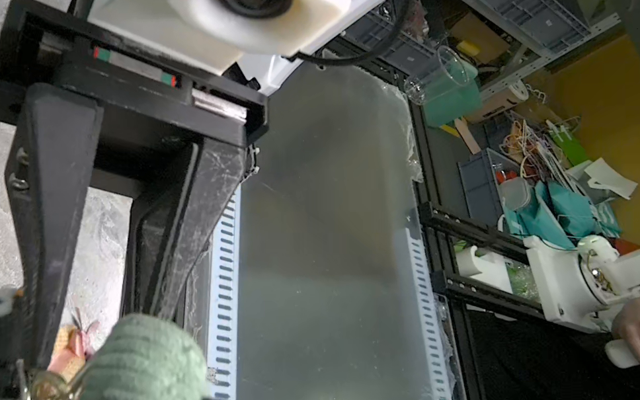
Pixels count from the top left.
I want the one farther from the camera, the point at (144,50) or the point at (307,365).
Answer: the point at (307,365)
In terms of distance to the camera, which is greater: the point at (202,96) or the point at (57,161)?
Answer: the point at (202,96)
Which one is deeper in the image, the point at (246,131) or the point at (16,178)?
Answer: the point at (246,131)
